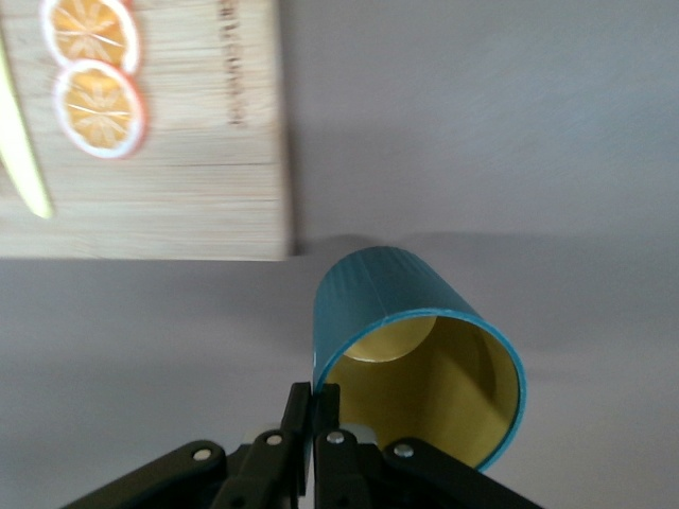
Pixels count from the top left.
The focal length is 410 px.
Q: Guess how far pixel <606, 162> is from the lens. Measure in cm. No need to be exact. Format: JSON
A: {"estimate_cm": 24}
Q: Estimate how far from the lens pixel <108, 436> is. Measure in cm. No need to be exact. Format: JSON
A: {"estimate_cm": 36}
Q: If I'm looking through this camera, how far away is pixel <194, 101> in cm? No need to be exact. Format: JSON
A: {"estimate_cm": 24}
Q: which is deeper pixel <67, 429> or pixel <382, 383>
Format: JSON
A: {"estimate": "pixel <67, 429>"}
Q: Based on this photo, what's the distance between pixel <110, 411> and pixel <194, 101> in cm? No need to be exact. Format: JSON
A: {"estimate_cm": 27}
